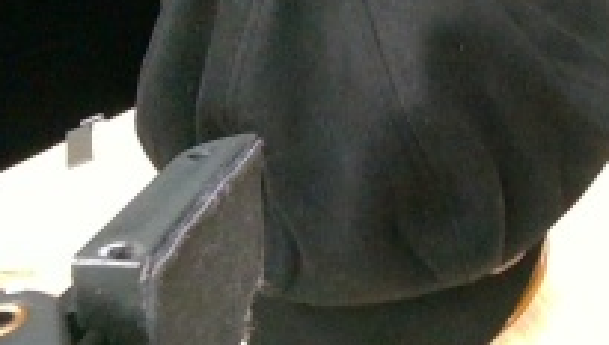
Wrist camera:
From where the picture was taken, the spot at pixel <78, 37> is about 1189 millimetres away.
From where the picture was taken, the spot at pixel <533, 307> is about 359 millimetres away.
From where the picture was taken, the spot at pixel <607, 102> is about 224 millimetres away.
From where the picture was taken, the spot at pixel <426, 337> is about 287 millimetres away.
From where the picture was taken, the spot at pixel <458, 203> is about 214 millimetres away.
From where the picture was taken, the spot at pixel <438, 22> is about 196 millimetres away.
